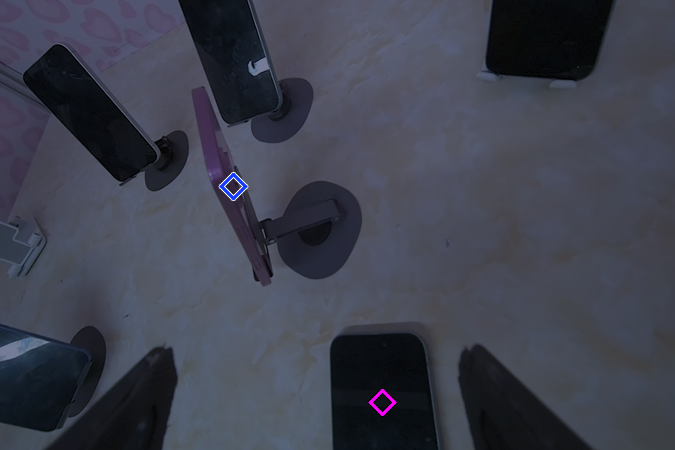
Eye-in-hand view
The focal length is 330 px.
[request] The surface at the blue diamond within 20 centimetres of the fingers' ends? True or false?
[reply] True.
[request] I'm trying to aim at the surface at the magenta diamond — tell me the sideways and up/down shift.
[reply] 4.7 centimetres to the right, then 13.7 centimetres down.
